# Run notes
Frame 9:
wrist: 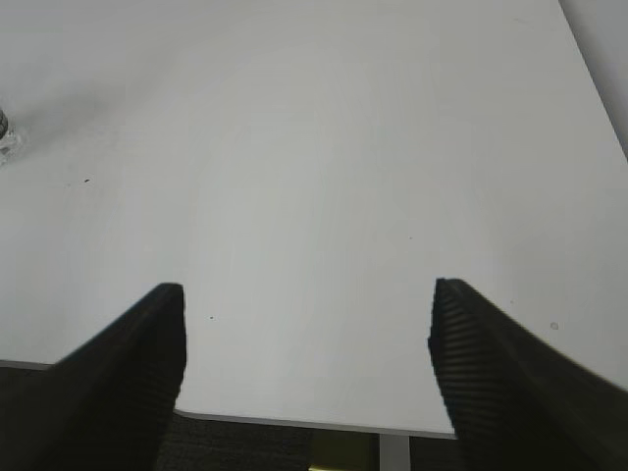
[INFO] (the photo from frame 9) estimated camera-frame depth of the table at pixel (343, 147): 18.2 inches.
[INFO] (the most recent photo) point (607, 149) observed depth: 18.9 inches.
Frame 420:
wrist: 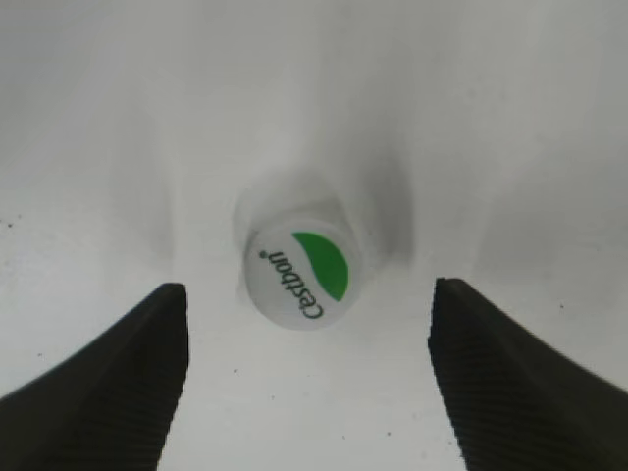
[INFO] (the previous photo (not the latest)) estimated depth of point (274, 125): 18.7 inches.
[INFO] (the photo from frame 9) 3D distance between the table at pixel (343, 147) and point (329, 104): 2.5 inches.
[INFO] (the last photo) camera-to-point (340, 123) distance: 4.7 inches.
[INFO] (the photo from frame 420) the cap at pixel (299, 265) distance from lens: 4.6 inches.
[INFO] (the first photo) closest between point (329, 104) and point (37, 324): Point (37, 324).
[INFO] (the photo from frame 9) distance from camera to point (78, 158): 17.2 inches.
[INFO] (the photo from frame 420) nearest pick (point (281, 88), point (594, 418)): Point (594, 418).
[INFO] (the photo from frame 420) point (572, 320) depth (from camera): 5.1 inches.
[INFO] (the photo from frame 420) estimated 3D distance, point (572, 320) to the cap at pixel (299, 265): 3.0 inches.
